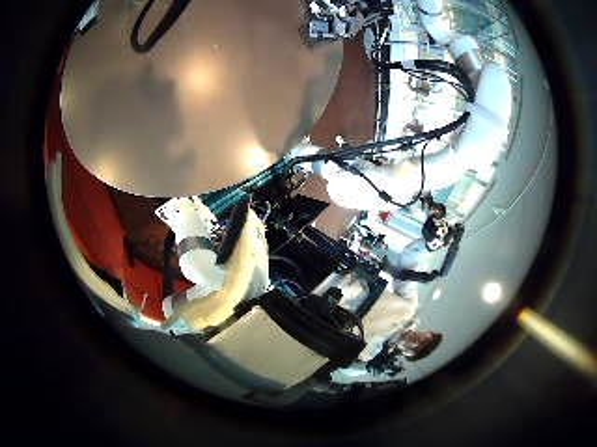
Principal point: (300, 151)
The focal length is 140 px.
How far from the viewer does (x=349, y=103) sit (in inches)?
80.36

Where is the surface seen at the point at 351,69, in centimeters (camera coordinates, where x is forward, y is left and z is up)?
(183.7, -75.2, 121.3)

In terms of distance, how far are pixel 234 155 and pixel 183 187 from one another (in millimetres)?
141

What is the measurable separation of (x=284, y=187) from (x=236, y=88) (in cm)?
41.5

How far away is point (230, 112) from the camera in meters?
0.283

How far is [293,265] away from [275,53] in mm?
857

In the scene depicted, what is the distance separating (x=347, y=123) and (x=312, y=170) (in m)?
1.911

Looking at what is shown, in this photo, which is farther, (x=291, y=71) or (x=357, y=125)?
(x=357, y=125)

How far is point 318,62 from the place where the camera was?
40.0 centimetres

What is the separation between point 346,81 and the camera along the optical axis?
1817 mm

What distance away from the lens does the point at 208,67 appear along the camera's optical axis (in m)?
0.220

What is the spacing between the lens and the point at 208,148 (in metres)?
0.272

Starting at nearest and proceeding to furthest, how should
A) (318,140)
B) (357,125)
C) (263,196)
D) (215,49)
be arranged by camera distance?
(215,49)
(263,196)
(318,140)
(357,125)

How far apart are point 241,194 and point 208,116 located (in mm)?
290

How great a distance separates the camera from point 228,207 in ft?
1.383

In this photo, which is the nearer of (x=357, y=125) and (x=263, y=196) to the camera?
(x=263, y=196)

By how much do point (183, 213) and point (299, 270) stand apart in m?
0.599

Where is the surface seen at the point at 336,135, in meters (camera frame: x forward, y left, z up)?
(2.032, -0.527, 0.244)

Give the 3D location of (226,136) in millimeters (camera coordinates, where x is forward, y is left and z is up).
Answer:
(294, 166, 33)

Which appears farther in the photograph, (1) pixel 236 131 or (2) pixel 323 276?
(2) pixel 323 276

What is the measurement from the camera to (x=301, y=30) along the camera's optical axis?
1.056 ft

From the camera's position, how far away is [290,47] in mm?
322

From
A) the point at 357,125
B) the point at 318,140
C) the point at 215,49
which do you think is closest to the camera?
the point at 215,49
